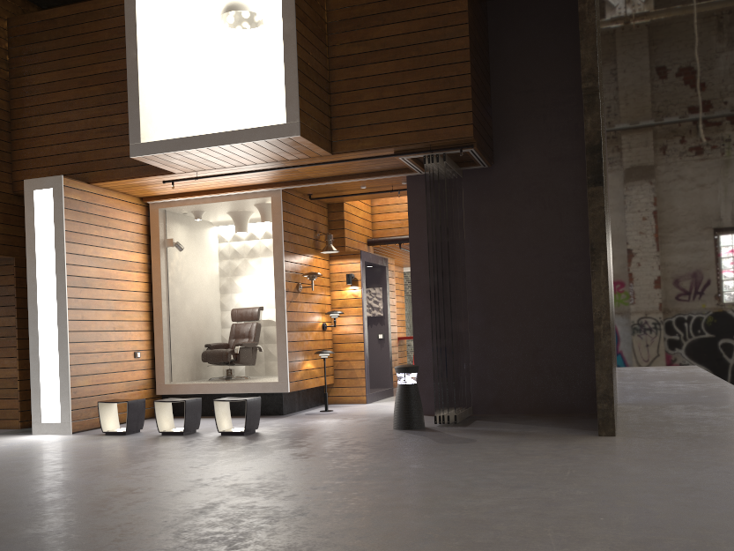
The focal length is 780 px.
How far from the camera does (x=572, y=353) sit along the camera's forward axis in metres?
9.25

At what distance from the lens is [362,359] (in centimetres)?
1171

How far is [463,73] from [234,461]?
468 centimetres

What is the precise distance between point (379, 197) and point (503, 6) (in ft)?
10.4

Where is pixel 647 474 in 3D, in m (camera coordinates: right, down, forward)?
(1.91, 1.35, 5.24)

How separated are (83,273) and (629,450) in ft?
21.9

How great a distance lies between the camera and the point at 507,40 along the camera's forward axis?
9733 millimetres

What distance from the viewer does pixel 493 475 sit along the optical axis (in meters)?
5.44

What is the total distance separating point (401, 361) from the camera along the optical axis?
16910mm

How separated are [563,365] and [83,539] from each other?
647cm

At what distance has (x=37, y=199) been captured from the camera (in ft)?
31.1

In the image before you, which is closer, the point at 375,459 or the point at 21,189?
the point at 375,459

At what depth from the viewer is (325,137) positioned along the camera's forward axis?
869 cm

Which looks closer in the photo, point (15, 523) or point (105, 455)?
point (15, 523)

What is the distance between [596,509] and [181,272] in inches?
325

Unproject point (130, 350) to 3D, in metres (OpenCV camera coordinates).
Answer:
(-3.16, 1.00, 10.38)

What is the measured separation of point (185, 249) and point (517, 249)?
4951 millimetres

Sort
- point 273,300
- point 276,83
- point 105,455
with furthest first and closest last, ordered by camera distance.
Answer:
point 273,300 > point 276,83 > point 105,455

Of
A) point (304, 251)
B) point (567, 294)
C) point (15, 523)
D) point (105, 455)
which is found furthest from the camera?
point (304, 251)

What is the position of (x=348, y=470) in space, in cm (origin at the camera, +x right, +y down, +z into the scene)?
(-14, 149, 589)

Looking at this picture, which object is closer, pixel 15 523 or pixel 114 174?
pixel 15 523

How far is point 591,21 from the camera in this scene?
728 centimetres

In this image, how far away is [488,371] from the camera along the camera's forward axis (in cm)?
954
